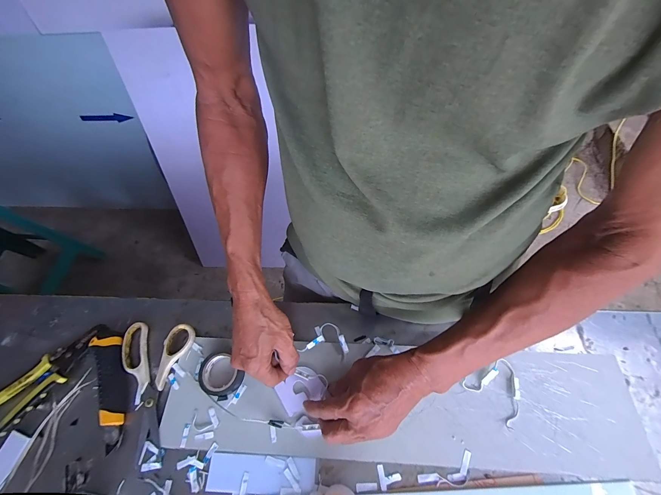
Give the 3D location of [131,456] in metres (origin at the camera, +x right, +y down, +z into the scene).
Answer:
(-0.257, 0.270, 0.375)

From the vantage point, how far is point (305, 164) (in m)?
0.263

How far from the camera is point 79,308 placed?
0.479 metres

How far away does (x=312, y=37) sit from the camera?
0.577 feet

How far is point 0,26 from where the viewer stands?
913mm

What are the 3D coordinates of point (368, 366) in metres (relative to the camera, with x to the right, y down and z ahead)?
(0.045, 0.140, 0.342)

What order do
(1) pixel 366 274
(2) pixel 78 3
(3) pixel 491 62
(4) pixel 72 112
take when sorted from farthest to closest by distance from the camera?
(4) pixel 72 112 → (2) pixel 78 3 → (1) pixel 366 274 → (3) pixel 491 62

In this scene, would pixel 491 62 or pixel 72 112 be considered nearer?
pixel 491 62

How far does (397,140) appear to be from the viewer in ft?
0.741

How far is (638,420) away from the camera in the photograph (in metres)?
0.357

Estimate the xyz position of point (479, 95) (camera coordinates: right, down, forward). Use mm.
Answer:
(87, -89, 170)

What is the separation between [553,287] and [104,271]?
1607 millimetres

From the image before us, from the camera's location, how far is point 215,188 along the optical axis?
13.49 inches

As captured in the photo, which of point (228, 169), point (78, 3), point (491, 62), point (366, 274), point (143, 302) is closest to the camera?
point (491, 62)

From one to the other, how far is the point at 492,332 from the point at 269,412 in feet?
0.968

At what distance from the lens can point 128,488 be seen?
36.0 centimetres

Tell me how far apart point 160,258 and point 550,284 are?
151.9 centimetres

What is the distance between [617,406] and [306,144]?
0.490 meters

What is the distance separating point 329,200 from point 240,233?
0.137 metres

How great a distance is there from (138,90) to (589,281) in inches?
43.69

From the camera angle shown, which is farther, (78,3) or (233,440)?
(78,3)

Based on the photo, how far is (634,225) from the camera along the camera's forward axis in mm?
230

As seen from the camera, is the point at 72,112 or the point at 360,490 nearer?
the point at 360,490
